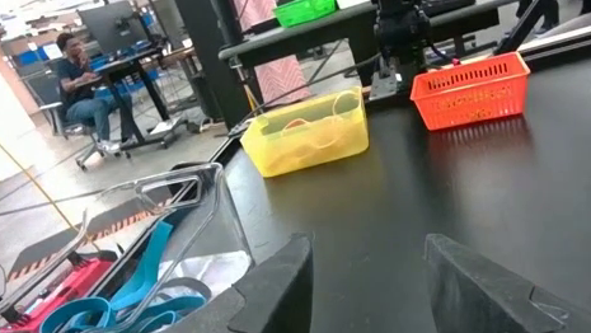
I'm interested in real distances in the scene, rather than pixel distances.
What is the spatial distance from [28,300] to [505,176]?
177.8 cm

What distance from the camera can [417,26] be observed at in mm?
660

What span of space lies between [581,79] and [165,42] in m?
4.318

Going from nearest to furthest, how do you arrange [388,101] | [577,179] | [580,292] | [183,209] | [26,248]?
[580,292]
[577,179]
[183,209]
[388,101]
[26,248]

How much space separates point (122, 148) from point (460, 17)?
4616mm

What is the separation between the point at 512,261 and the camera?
30.5cm

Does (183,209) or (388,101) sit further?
(388,101)

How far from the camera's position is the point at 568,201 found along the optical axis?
1.122 ft

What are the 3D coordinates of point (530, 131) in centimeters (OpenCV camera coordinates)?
(28.4, -4.2, 47.3)

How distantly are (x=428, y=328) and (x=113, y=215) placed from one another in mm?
3389

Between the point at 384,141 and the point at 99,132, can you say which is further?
the point at 99,132

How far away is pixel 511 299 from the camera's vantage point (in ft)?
0.212

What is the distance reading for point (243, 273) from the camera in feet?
1.399

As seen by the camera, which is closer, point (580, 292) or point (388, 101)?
point (580, 292)

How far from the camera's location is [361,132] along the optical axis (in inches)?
23.01

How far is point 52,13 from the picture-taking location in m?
4.357

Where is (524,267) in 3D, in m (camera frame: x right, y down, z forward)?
(0.174, 0.077, 0.296)

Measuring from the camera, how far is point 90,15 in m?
4.069

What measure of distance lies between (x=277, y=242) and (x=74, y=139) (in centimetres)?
542.0

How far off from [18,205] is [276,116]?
4.455 meters

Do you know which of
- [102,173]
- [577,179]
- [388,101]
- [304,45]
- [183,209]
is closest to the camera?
[577,179]

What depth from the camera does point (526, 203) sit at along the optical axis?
0.360 m

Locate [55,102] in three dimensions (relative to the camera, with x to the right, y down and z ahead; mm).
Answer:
(-2565, -685, 4670)
